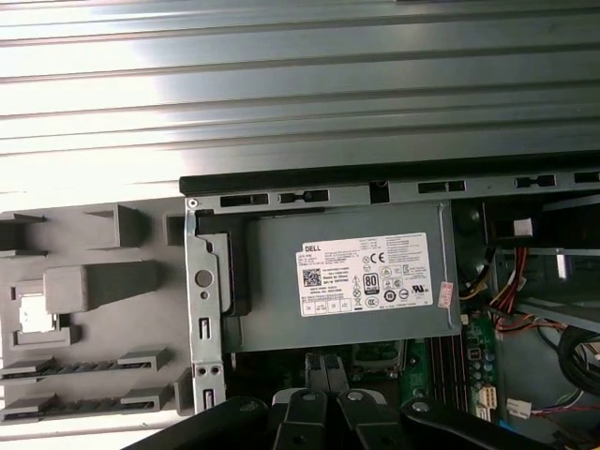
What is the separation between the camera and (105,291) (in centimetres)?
25.3

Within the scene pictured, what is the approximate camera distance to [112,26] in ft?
1.259

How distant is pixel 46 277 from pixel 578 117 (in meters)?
0.501

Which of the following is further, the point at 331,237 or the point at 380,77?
the point at 380,77

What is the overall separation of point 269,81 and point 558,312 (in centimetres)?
33.4

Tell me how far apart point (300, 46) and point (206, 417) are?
0.378m

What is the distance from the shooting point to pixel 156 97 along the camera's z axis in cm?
38.1

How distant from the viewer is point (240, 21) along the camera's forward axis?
0.386 metres

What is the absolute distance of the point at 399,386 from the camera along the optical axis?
0.351 metres

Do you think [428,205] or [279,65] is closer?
[428,205]

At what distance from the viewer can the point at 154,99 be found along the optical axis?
1.251 ft

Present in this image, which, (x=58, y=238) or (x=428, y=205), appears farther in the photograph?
(x=58, y=238)

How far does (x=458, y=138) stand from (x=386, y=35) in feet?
0.436

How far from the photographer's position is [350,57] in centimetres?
38.6

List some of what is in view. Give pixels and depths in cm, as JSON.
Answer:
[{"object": "cpu", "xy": [34, 315], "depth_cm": 34.9}, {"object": "white label", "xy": [369, 272], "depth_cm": 21.6}]

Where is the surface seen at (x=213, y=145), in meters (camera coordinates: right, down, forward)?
(-0.089, -0.087, 0.380)

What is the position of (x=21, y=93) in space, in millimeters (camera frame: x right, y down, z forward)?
(-289, -142, 380)

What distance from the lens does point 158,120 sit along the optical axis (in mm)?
380
